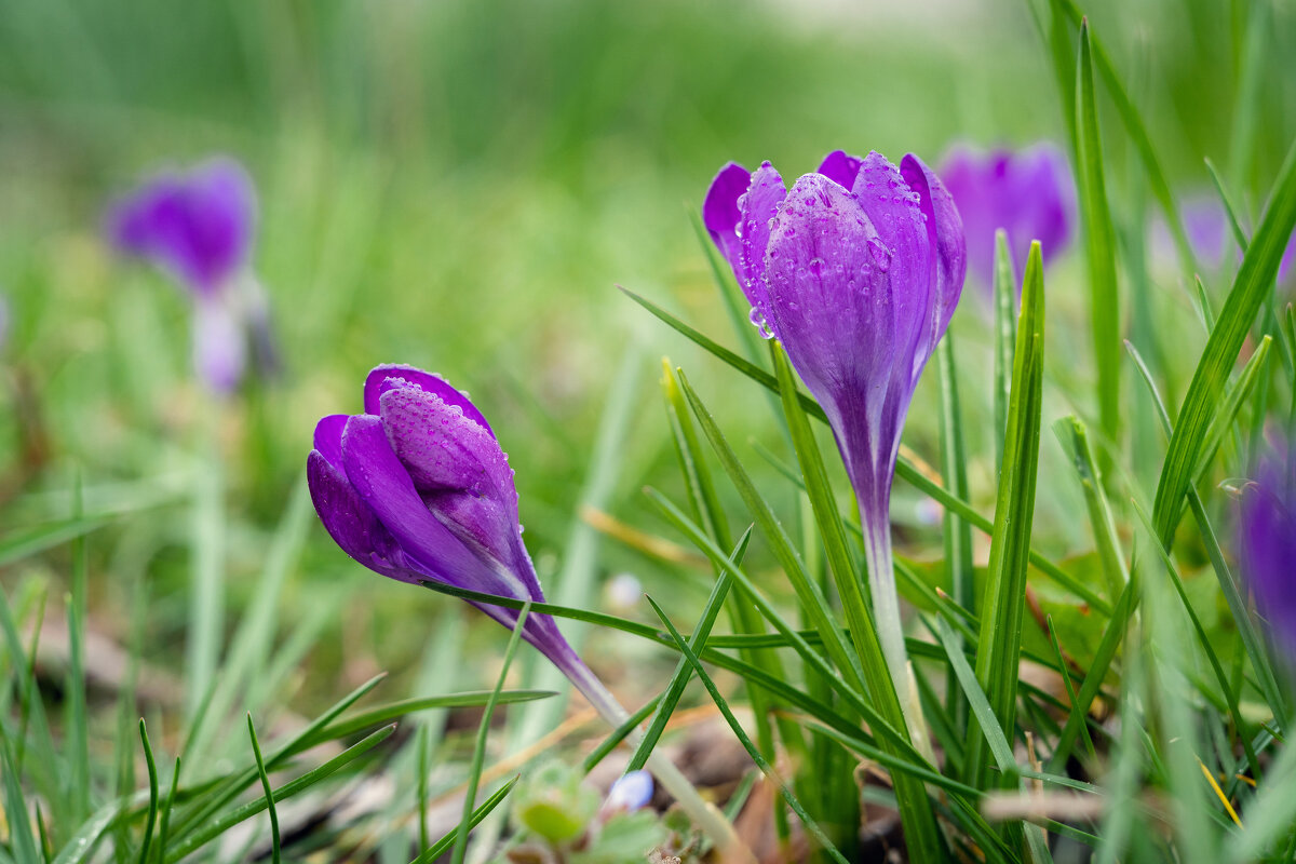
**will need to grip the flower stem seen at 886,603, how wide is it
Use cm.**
0.4 centimetres

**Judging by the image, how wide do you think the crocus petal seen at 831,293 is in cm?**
1.8 centimetres

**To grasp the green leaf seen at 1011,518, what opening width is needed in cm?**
0.5 centimetres

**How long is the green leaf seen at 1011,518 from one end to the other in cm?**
8.4 centimetres

